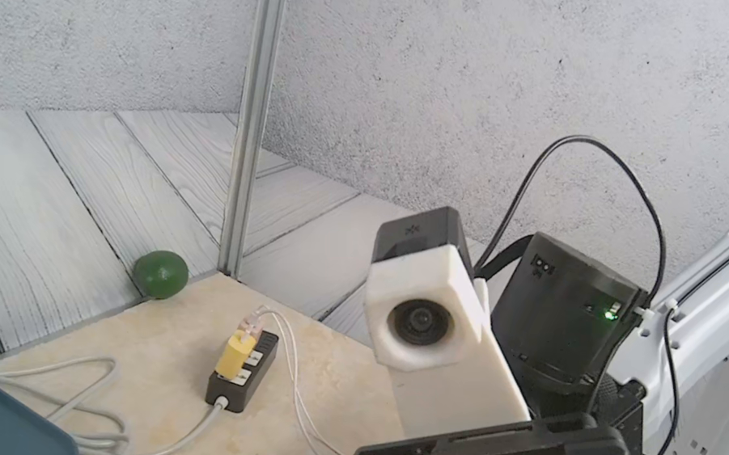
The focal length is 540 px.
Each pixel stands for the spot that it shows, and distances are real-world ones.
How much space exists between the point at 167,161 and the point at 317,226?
249 millimetres

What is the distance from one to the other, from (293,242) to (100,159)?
12.51 inches

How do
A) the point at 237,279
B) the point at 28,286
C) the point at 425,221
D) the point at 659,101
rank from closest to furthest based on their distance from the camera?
the point at 425,221, the point at 28,286, the point at 659,101, the point at 237,279

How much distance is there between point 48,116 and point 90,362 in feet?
0.89

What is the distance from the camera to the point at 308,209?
37.21 inches

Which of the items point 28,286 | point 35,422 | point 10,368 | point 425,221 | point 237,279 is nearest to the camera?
point 425,221

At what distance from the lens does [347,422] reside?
0.63 metres

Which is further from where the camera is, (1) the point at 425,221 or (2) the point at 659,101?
(2) the point at 659,101

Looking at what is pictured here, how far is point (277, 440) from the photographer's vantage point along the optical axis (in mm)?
571

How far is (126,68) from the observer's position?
0.79m

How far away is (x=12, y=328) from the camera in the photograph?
0.61 meters

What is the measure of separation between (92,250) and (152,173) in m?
0.14

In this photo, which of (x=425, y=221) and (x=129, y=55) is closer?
(x=425, y=221)

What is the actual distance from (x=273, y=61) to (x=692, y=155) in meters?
0.61

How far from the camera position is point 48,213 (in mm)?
668

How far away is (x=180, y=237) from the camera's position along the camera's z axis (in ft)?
2.87

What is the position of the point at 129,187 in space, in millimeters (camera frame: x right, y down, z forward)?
(-323, -45, 782)

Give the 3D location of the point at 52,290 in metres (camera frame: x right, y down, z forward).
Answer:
(-0.382, 0.076, 0.671)

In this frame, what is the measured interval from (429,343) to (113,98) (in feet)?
2.39

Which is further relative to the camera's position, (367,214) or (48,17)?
(367,214)

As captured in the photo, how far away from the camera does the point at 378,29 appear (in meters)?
0.91

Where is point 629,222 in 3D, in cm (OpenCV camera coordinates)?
(39.5, -0.1, 82.3)

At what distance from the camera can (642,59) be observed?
0.78 metres
